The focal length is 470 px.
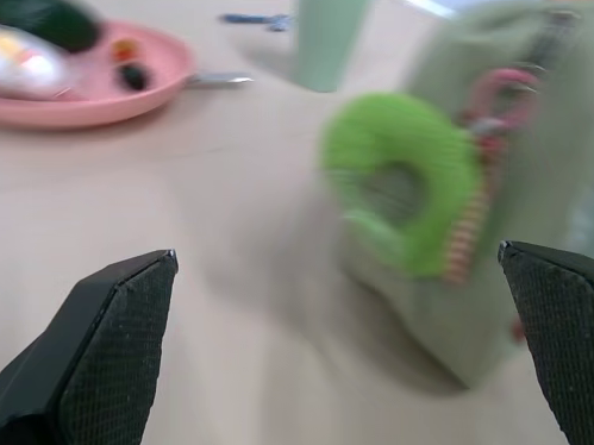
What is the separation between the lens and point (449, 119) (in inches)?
7.58

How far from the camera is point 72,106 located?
309 mm

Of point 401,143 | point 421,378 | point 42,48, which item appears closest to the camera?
point 401,143

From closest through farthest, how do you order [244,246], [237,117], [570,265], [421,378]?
[570,265]
[421,378]
[244,246]
[237,117]

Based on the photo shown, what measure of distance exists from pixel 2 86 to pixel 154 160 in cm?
10.2

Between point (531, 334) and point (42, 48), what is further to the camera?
point (42, 48)

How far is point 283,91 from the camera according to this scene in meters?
0.460

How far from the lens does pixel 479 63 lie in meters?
0.185

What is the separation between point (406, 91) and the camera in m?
0.213

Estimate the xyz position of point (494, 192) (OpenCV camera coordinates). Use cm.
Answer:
(7.6, -1.2, 18.0)

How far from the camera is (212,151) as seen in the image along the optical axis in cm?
34.9

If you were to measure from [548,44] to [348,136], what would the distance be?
8.0 centimetres

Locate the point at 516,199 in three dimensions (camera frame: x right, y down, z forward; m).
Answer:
(0.082, -0.009, 0.176)

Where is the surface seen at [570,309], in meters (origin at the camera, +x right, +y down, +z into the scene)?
(0.046, 0.015, 0.078)

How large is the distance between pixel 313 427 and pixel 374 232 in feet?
0.277

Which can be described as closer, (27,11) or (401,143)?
(401,143)

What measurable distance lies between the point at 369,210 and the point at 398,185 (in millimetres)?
15

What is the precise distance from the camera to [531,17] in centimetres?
17.9

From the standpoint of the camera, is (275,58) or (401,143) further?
(275,58)

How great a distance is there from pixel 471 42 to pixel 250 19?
18.44 inches

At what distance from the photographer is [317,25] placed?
434mm

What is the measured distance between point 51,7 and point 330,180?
33.6cm

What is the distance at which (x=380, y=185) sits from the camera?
19.4cm
